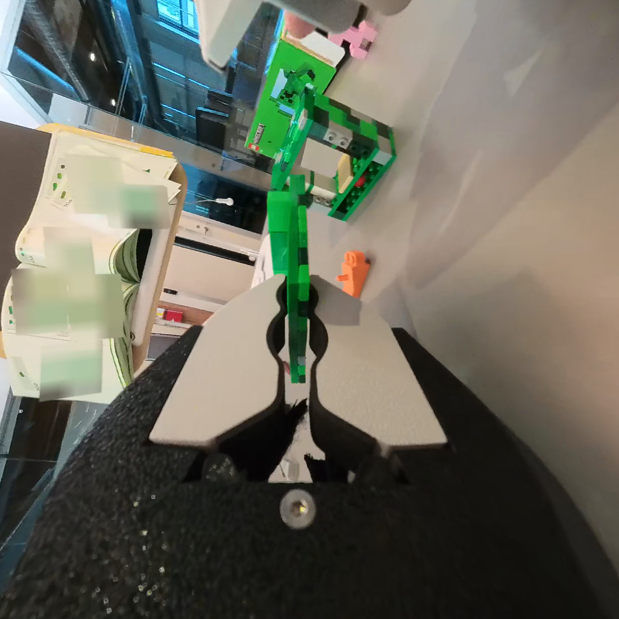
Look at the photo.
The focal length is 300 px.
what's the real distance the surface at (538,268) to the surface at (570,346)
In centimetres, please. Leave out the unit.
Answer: 2.6
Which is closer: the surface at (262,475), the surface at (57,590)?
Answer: surface at (57,590)
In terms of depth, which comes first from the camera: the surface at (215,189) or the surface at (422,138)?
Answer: surface at (422,138)
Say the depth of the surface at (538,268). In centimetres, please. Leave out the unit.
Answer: 10.0
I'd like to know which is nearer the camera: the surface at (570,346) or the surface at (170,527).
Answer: surface at (170,527)
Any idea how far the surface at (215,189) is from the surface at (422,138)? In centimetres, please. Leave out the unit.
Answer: 422.8
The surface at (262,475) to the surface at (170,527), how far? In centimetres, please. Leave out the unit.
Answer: 16.8
